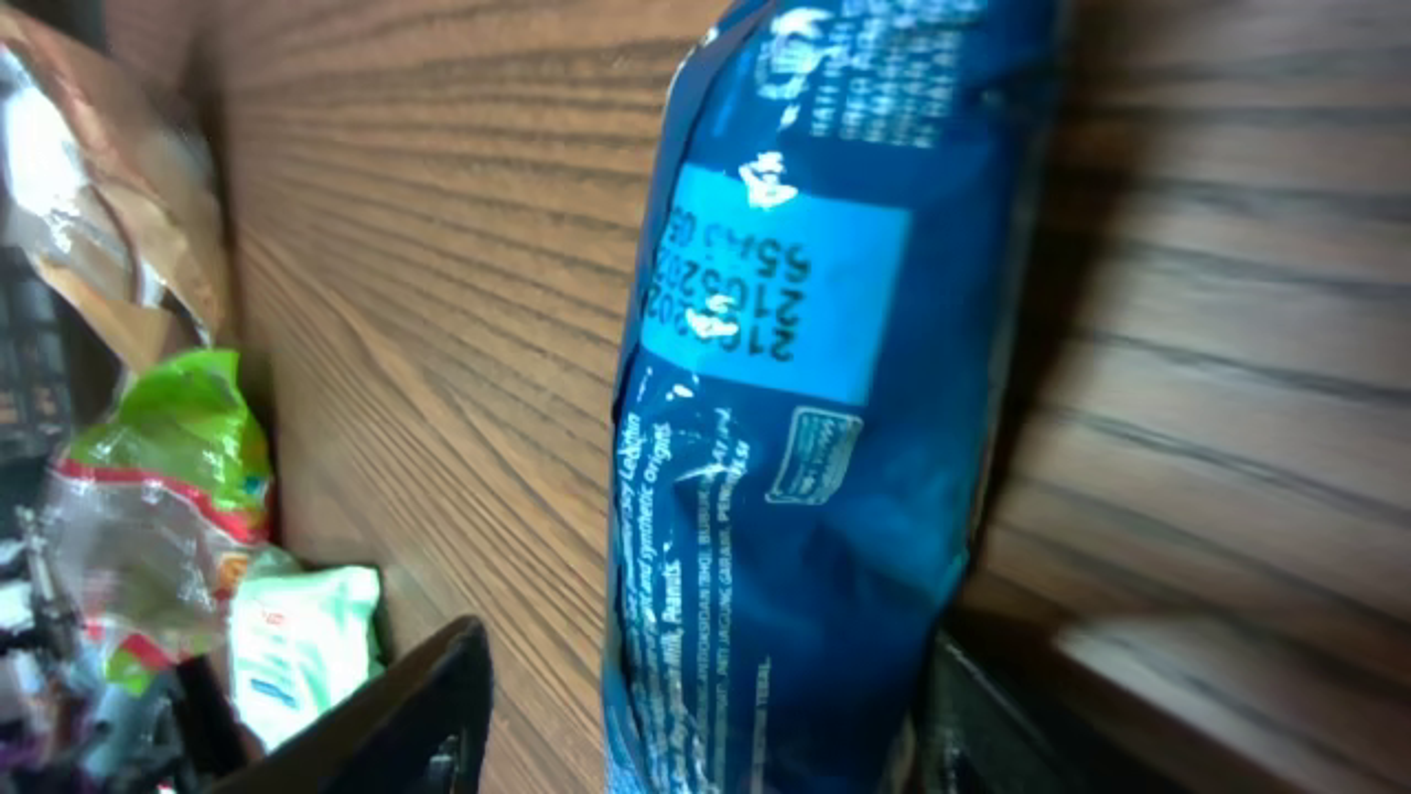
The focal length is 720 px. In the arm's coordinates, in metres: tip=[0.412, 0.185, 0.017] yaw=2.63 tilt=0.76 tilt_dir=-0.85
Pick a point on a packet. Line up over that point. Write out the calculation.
Packet: pixel (816, 362)
Going straight down, the gripper lands at: (697, 656)
Error right in the image ≈ 0.022 m
Error up in the image ≈ 0.042 m
Image right, in the arm's axes = (cos(yaw), sin(yaw)) = (cos(2.63), sin(2.63)) = (-0.872, 0.490)
Image up, in the arm's axes = (-sin(yaw), cos(yaw)) = (-0.490, -0.872)
Move = error right * image right + error up * image up = 0.022 * (-0.872, 0.490) + 0.042 * (-0.490, -0.872) = (-0.040, -0.026) m
New position = tip + move = (0.412, 0.185) + (-0.040, -0.026) = (0.372, 0.159) m
Length of the move = sqrt((-0.040)^2 + (-0.026)^2) = 0.048 m
Lined up to begin with (within 0.02 m)? 0.048 >= 0.02, so no
